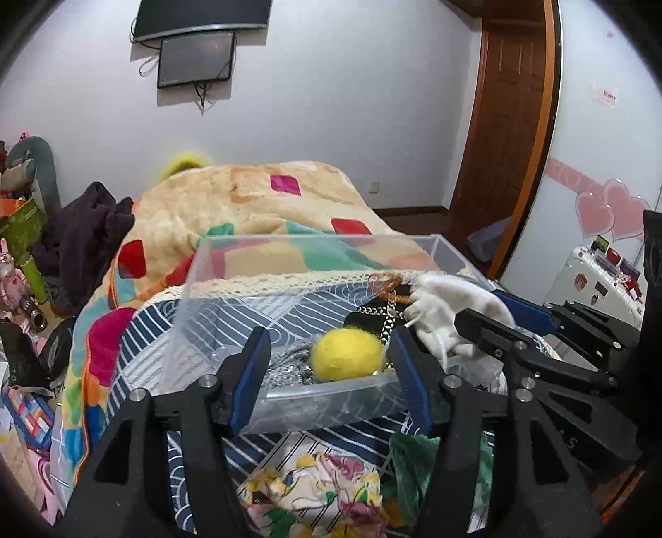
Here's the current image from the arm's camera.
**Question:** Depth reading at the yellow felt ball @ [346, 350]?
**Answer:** The estimated depth of the yellow felt ball @ [346, 350] from the camera is 14 centimeters.

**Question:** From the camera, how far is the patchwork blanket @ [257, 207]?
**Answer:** The patchwork blanket @ [257, 207] has a depth from the camera of 57 centimeters.

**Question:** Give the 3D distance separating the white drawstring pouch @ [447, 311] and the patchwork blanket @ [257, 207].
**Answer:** The 3D distance between the white drawstring pouch @ [447, 311] and the patchwork blanket @ [257, 207] comes to 51 centimeters.

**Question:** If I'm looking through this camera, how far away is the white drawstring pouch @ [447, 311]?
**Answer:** Measured from the camera, the white drawstring pouch @ [447, 311] is 16 centimeters away.

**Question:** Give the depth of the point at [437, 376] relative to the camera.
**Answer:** The point at [437, 376] is at a depth of 8 centimeters.

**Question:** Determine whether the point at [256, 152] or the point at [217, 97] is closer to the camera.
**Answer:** Out of the point at [256, 152] and the point at [217, 97], closest to the camera is the point at [217, 97].

